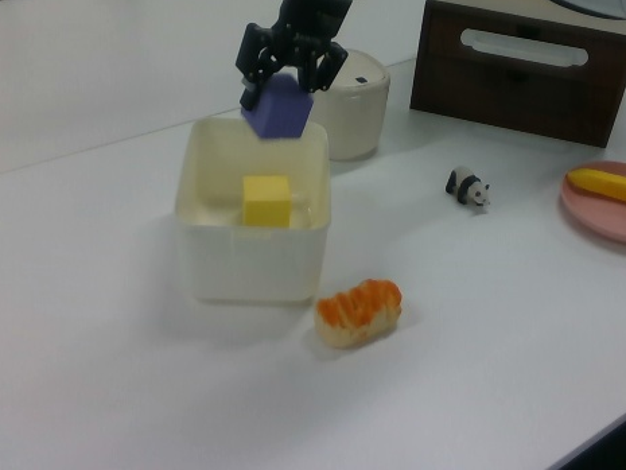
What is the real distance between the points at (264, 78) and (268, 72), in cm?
1.0
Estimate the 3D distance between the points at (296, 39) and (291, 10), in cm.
4.0
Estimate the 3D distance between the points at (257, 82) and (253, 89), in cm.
1.4
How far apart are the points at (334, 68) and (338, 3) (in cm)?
10.4
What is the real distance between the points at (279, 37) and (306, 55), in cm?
5.0
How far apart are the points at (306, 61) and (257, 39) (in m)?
0.079
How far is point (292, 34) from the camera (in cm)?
96.0
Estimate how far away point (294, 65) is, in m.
0.988
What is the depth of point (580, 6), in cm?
71.8
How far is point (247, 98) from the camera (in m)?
0.986
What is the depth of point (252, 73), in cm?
96.1
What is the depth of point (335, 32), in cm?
96.4
